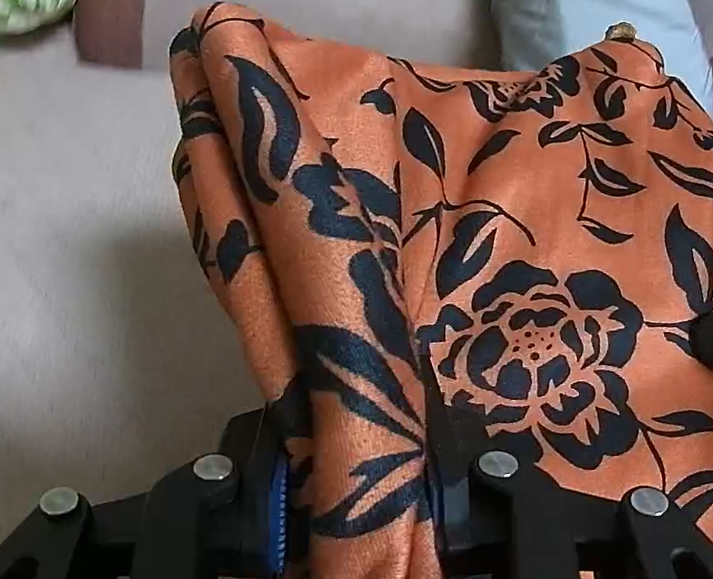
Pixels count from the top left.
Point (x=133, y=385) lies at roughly 28 centimeters from the camera.
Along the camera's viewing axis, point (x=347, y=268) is 9 centimeters out.
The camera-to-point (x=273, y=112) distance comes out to 10 centimeters.
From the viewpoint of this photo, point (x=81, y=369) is 27 centimeters away.
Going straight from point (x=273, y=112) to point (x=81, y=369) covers 25 centimeters.
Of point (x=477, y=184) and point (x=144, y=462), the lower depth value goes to point (x=477, y=184).
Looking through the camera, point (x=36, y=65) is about 47 centimeters away.
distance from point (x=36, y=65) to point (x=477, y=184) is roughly 57 centimeters
